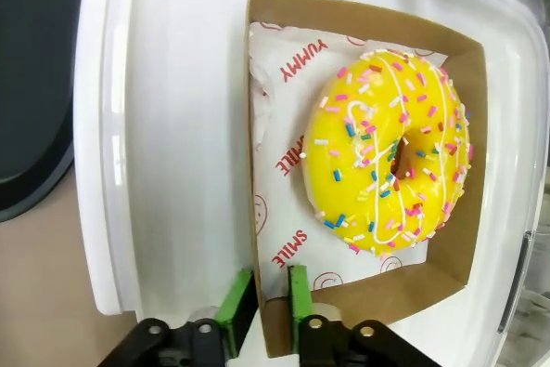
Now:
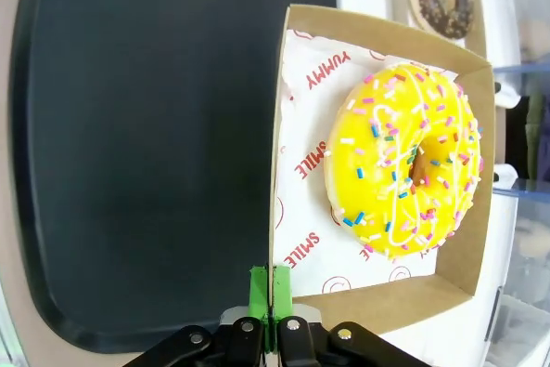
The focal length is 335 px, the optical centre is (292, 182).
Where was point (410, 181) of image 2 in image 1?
moved
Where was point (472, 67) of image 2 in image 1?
moved
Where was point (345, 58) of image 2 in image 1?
moved
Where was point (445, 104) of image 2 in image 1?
moved
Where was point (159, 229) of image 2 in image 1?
out of view
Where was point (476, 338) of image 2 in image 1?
[484, 327]
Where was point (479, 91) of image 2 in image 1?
moved
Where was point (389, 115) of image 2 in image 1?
moved
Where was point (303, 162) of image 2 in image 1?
moved
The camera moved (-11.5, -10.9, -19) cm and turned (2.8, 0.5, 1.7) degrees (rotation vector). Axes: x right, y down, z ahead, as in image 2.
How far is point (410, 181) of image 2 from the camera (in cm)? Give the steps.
In image 1: it moved, so can't triangulate
Estimated depth ~ 13.4 cm
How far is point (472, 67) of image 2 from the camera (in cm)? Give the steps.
In image 1: it moved, so can't triangulate
Estimated depth ~ 15.7 cm
